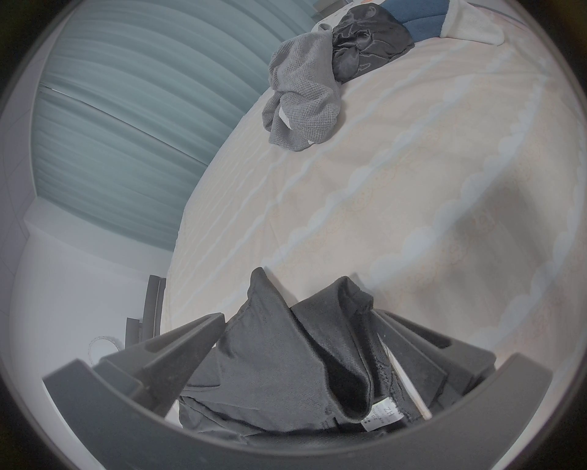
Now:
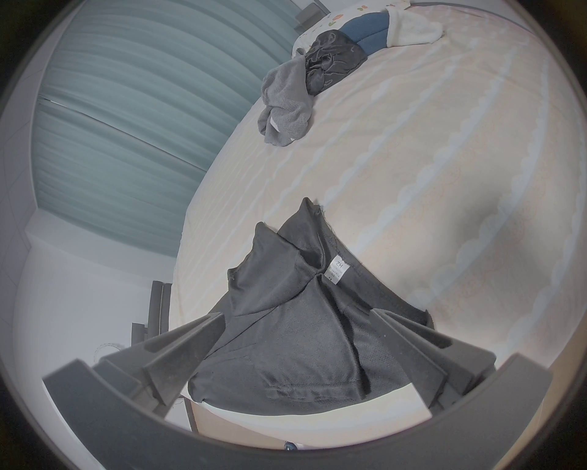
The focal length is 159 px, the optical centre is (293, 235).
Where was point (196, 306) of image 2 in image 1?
hidden
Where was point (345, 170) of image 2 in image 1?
[416, 227]
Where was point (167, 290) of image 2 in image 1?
[163, 286]
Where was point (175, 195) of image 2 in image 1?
[175, 189]
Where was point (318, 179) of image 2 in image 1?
[359, 228]
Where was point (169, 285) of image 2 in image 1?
[166, 280]
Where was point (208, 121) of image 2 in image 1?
[213, 112]
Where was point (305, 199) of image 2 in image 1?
[336, 277]
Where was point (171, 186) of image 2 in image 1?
[171, 179]
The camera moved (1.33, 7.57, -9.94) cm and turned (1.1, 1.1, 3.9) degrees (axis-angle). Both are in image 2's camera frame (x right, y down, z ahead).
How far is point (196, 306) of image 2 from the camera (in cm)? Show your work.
Match in image 1: hidden, so can't triangulate
Depth: about 43.0 cm
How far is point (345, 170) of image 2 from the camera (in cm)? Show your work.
Match in image 1: (416, 227)
Lens distortion: too large to triangulate
Depth: about 19.3 cm
